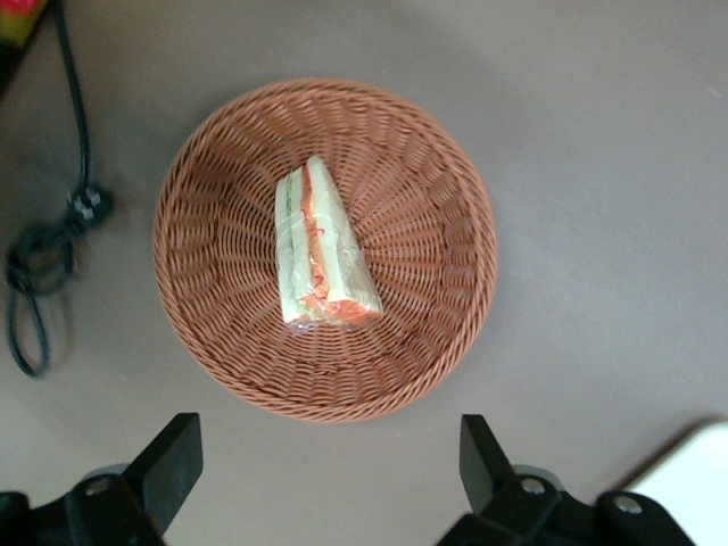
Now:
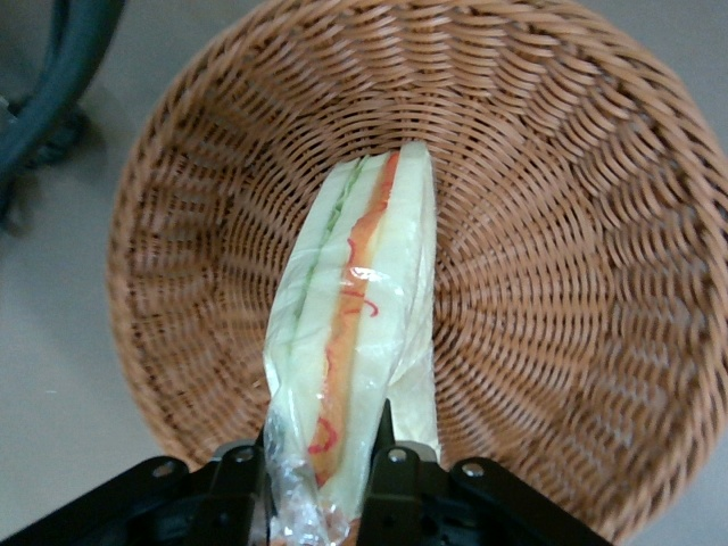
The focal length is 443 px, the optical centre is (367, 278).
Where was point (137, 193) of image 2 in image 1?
[165, 229]
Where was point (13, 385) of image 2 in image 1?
[96, 380]
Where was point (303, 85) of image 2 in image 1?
[244, 147]
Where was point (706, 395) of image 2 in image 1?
[481, 258]
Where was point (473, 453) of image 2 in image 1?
[394, 333]
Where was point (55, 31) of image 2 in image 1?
[82, 145]
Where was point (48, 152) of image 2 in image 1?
[94, 220]
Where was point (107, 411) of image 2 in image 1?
[165, 379]
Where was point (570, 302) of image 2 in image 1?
[420, 231]
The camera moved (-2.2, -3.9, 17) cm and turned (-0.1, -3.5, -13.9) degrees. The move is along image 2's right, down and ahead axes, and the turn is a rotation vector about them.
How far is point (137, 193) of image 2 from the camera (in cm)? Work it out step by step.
Match in image 1: (165, 229)
Lens distortion: small
Corrected for the turn = (165, 229) rotated by (0.1, 3.5, 13.9) degrees = (214, 187)
Shift in x = 214 - 137 = 77 px
Pixels from centre = 214 - 367 = -153 px
Depth = (focal length * move right - pixels from centre * move ahead) / shift = (443 * (-2.2) - (-153) * 17) / 77 = (-974.6 - (-2601)) / 77 = 1626.4 / 77 = 21.1 cm
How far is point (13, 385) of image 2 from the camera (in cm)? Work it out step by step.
Match in image 1: (96, 380)
Lens distortion: small
Corrected for the turn = (96, 380) rotated by (0.1, 3.5, 13.9) degrees = (116, 313)
Shift in x = 116 - 13 = 103 px
Pixels from centre = 116 - 367 = -251 px
Depth = (focal length * move right - pixels from centre * move ahead) / shift = (443 * (-2.2) - (-251) * 17) / 103 = (-974.6 - (-4267)) / 103 = 3292.4 / 103 = 32.0 cm
